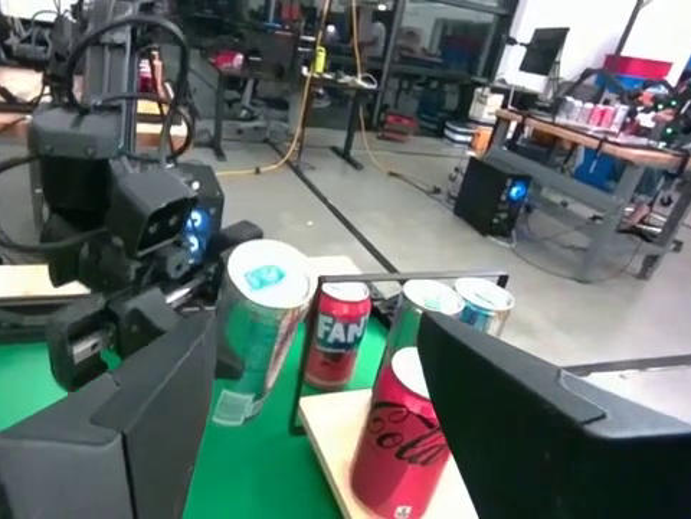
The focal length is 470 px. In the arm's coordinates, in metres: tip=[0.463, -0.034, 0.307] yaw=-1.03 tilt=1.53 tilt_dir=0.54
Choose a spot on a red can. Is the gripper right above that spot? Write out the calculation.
Red can: pixel (346, 304)
Going straight down, the gripper lands: below the picture
Offset right in the picture ~ 0.075 m
Offset up in the picture ~ 0.336 m
Picture right, in the arm's axes = (cos(yaw), sin(yaw)) = (cos(-1.03), sin(-1.03)) = (0.515, -0.857)
Picture up, in the arm's axes = (-sin(yaw), cos(yaw)) = (0.857, 0.515)
Move = offset right * picture right + offset up * picture up = 0.075 * (0.515, -0.857) + 0.336 * (0.857, 0.515) = (0.327, 0.109) m
Target = tip + move = (0.463, -0.034) + (0.327, 0.109) = (0.790, 0.075) m
Distance to move = sqrt(0.327**2 + 0.109**2) = 0.345 m
Lined up (within 0.02 m)? 0.345 >= 0.02, so no
